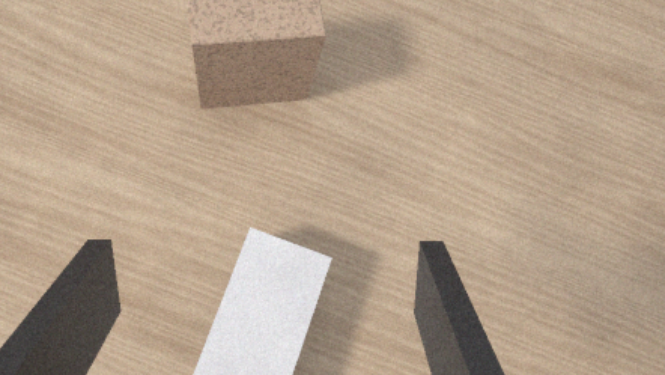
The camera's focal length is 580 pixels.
image from the wrist: is it up or down to get on the block at column 256, row 338
Answer: down
What lateral offset do the fingertips have to make up to be aligned with the block at column 256, row 338 (mm)? A rough figure will do.
Answer: left: 20
Tell me the distance between the camera and the block at column 256, row 338. (in mm) A rough figure will do.
Answer: 314
Identify whether the box at column 255, row 35 is left or right of the gripper in the image.
Answer: left
How far are the pincers' tips from point column 570, row 365 (mm)? A rough figure will do.
Answer: 328
